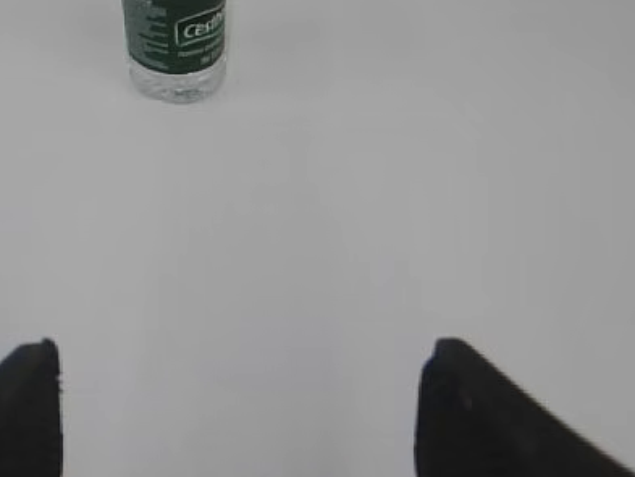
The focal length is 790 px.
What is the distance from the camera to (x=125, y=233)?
0.403 meters

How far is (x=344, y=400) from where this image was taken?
36.3 cm

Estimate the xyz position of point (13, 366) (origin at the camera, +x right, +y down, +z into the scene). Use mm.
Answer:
(-41, 17, 104)

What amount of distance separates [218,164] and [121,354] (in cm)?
12.7

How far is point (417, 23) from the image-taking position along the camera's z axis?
530mm

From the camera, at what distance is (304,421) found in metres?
0.355

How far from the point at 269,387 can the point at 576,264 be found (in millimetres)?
174

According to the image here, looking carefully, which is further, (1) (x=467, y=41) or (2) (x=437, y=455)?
(1) (x=467, y=41)

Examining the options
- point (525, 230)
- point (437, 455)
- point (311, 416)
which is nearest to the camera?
point (437, 455)

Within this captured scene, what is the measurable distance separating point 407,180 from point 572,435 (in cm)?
35.7

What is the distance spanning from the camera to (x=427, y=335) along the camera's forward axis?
0.388m

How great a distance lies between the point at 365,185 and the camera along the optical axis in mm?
441

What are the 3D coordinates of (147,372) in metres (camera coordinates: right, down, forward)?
(-0.077, 0.061, 0.360)

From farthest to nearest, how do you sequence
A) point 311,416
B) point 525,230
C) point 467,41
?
1. point 467,41
2. point 525,230
3. point 311,416

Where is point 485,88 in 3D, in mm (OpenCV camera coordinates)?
(103, -93, 498)

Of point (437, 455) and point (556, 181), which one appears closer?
point (437, 455)

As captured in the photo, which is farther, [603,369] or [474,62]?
[474,62]

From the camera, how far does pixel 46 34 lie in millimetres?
486

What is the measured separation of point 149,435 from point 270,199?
0.473ft

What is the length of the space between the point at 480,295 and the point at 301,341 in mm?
95

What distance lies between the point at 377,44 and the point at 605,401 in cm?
25.6

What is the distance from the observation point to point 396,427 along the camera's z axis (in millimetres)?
359

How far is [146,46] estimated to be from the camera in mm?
431
